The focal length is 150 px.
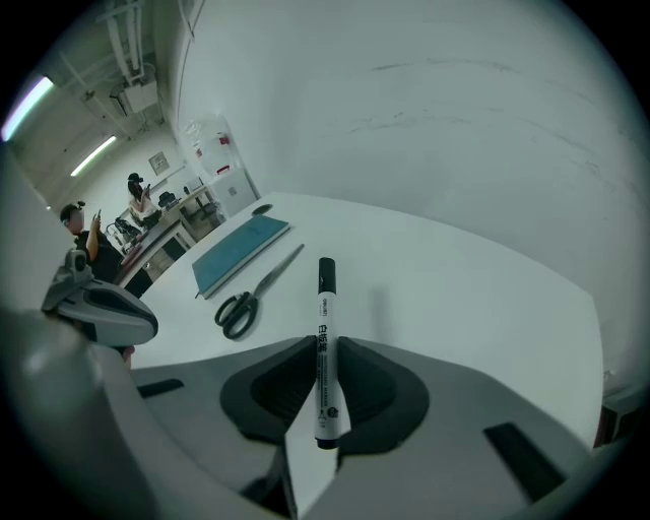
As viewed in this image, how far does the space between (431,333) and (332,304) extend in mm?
106

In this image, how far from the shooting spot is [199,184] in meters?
2.79

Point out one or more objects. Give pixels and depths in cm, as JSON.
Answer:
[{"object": "marker", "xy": [326, 300], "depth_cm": 12.4}]

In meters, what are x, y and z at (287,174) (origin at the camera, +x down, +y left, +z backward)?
(-0.459, 0.204, -0.739)

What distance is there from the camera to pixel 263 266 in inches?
9.85

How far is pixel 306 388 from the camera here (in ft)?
0.29

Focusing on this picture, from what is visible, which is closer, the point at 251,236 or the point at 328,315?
the point at 328,315

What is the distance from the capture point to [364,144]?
1.316 feet

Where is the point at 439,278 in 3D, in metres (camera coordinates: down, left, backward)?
(0.023, -0.140, -0.165)

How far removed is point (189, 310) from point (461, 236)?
48.6 centimetres

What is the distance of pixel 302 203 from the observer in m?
0.39

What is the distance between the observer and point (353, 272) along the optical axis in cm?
20.2

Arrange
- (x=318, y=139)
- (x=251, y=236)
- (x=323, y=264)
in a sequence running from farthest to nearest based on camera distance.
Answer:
(x=318, y=139), (x=251, y=236), (x=323, y=264)

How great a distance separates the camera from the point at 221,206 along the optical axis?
107.6 cm

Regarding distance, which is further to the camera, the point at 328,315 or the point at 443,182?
the point at 443,182

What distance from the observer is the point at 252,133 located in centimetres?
70.9

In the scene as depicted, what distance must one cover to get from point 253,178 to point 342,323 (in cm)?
127.0
